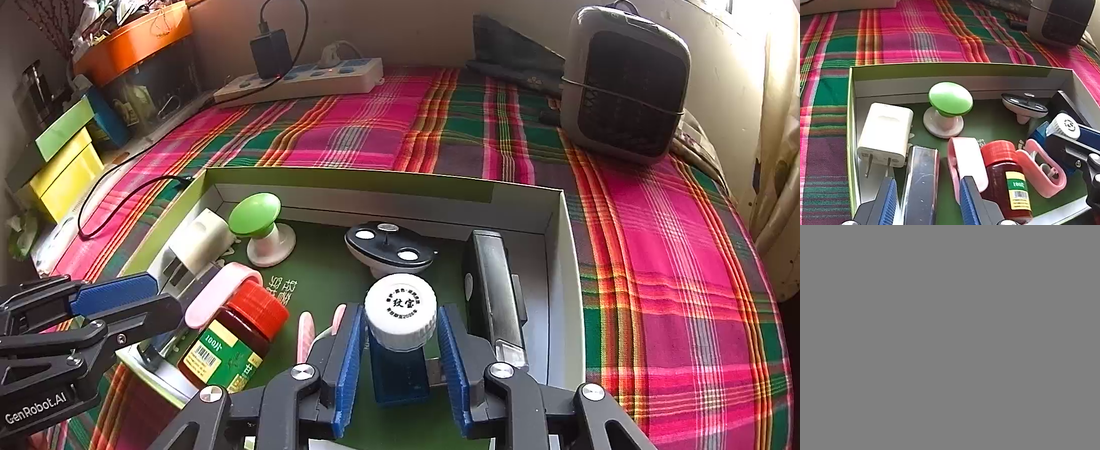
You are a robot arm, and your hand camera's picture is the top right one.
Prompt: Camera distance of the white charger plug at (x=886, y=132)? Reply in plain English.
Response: That's 150 mm.

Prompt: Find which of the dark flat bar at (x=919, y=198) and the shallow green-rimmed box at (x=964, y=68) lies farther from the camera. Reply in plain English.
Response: My answer is the shallow green-rimmed box.

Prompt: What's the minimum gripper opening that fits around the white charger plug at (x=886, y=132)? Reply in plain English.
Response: 32 mm

